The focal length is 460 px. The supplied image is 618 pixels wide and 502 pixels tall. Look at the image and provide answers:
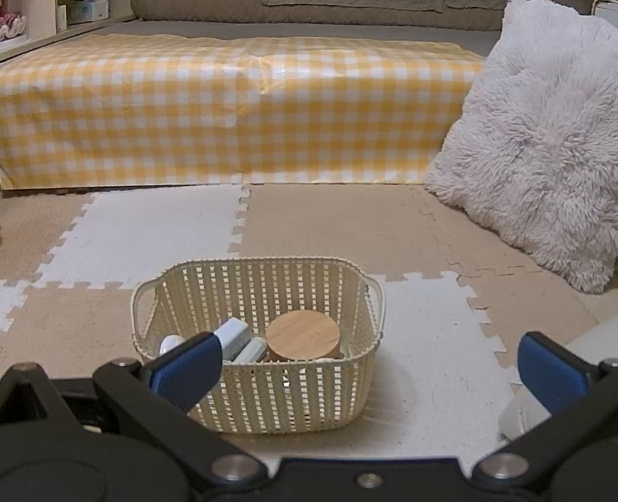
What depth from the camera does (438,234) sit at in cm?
66.1

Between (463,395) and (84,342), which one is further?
(84,342)

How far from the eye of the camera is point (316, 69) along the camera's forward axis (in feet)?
2.28

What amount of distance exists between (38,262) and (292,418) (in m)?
0.48

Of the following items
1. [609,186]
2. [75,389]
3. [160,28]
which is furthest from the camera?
[160,28]

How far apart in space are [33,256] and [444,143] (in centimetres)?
71.7

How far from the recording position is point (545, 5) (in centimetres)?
58.2

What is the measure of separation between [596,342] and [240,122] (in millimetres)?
612

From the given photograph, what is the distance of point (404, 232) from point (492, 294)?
17.8 cm

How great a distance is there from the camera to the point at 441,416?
38.4cm

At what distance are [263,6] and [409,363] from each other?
1.60 m

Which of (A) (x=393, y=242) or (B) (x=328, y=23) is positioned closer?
(A) (x=393, y=242)

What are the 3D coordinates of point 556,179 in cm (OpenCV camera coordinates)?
(32.0, -9.1, 52.9)

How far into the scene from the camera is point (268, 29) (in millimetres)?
1613

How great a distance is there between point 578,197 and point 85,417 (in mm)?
585

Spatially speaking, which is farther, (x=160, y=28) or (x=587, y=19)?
(x=160, y=28)

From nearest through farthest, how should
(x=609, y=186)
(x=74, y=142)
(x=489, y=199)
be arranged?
(x=609, y=186)
(x=489, y=199)
(x=74, y=142)

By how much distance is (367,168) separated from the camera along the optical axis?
0.81 meters

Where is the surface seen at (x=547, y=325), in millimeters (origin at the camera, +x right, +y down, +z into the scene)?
(274, 91, 477)

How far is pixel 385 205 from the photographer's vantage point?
743 mm

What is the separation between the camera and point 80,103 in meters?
0.70

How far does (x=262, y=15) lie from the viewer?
63.76 inches

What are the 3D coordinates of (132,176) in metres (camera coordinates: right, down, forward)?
(-0.329, -0.130, 0.794)
